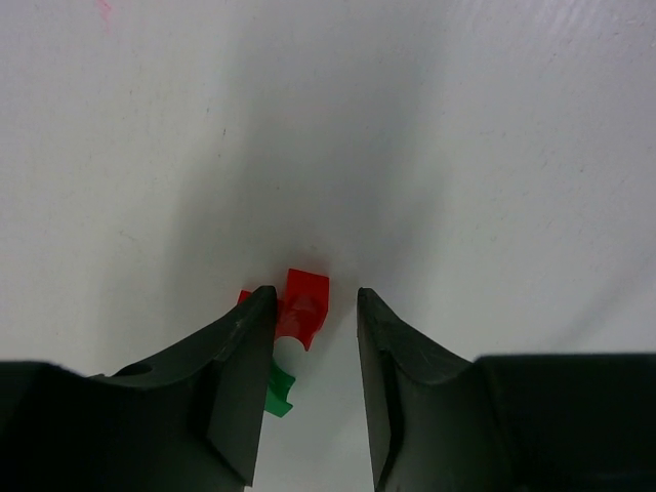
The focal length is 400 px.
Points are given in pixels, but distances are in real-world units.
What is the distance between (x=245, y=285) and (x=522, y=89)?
0.117 metres

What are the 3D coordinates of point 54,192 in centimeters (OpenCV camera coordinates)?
(-9.7, -2.1, 13.9)

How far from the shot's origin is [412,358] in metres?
0.081

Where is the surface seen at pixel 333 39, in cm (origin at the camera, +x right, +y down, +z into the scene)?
(0.1, -6.0, 11.2)

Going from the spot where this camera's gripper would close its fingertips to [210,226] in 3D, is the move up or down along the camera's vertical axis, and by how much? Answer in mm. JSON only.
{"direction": "up", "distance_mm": 26}

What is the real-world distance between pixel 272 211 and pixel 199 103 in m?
0.042

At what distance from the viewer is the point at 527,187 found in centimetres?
13.5

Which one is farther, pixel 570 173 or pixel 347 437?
pixel 347 437

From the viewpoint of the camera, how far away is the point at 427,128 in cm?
12.5

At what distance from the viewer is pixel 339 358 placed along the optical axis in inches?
7.03

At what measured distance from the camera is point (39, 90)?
12.1cm

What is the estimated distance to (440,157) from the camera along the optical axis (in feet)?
0.425

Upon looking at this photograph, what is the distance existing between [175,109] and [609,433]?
12.9 centimetres

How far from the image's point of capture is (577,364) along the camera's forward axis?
3.4 centimetres

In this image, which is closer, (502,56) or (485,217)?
(502,56)

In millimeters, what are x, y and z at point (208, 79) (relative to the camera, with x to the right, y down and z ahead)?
(-36, -51, 118)

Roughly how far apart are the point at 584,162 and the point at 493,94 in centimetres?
4.0

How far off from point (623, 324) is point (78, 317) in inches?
9.08

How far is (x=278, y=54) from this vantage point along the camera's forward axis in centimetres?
11.5

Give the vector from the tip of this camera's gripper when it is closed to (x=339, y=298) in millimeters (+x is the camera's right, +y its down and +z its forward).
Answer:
(9, 2, 11)

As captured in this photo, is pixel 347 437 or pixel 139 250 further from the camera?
pixel 347 437

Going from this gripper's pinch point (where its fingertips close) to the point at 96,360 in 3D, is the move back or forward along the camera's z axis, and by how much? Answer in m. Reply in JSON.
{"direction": "forward", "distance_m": 0.033}

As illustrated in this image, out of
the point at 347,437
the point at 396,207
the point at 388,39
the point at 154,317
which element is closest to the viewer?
the point at 388,39

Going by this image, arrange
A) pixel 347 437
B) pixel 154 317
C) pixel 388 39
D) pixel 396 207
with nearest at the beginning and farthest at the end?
pixel 388 39 < pixel 396 207 < pixel 154 317 < pixel 347 437

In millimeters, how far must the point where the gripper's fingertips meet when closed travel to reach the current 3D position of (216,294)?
41

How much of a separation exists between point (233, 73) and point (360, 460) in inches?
8.00

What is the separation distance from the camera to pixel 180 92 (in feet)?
0.396
